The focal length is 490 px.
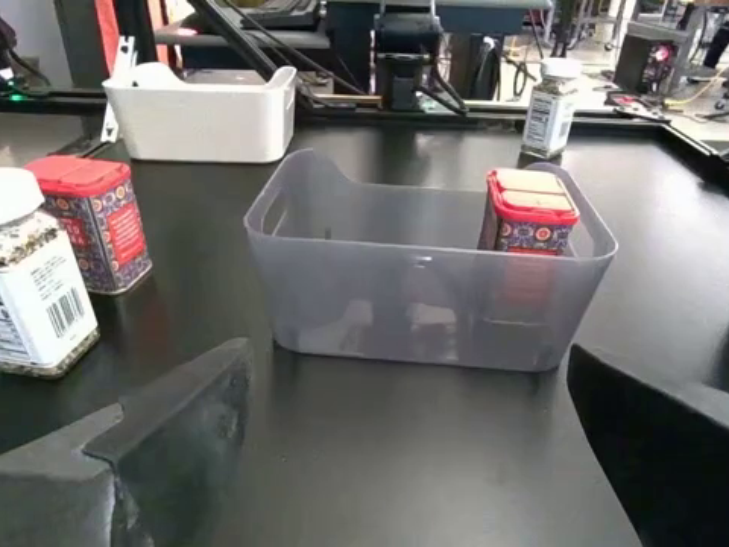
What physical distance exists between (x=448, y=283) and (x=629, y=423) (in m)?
0.18

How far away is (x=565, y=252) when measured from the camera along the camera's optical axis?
298 mm

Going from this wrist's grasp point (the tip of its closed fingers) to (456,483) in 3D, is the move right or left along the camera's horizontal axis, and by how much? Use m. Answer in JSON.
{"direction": "right", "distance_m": 0.033}

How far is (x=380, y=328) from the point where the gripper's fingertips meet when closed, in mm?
185

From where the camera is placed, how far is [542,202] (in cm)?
29.2

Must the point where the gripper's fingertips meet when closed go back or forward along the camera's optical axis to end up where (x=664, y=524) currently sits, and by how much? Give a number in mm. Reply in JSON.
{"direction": "back", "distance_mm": 32}

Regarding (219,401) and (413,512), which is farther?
(413,512)

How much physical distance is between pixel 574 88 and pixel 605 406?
58.4 centimetres

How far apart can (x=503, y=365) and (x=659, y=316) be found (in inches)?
5.46

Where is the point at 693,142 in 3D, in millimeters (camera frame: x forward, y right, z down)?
(647, 437, -175)

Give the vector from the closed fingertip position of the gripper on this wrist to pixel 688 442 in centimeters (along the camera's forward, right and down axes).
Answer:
(-3.7, 3.7, 0.6)

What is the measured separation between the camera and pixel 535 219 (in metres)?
0.29

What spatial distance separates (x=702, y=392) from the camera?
78mm

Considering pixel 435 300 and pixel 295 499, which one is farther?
pixel 435 300

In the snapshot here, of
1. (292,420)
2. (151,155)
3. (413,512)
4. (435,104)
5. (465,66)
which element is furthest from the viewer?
(465,66)

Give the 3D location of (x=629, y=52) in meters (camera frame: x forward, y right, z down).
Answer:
(3.377, 1.836, -1.531)

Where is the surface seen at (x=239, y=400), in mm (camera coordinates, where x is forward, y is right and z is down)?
(100, -25, 26)

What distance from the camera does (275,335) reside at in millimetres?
311

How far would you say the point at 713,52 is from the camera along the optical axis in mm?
3471

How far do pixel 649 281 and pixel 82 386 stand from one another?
1.338 feet

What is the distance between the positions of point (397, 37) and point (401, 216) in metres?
0.38

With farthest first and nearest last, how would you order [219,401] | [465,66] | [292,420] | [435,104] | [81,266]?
[465,66] → [435,104] → [81,266] → [292,420] → [219,401]

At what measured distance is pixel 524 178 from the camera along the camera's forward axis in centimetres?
32.1

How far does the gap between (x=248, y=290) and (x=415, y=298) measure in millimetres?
145

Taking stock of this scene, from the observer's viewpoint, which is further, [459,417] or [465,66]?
[465,66]

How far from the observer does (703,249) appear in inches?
17.14

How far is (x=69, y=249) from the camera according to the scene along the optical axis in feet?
0.91
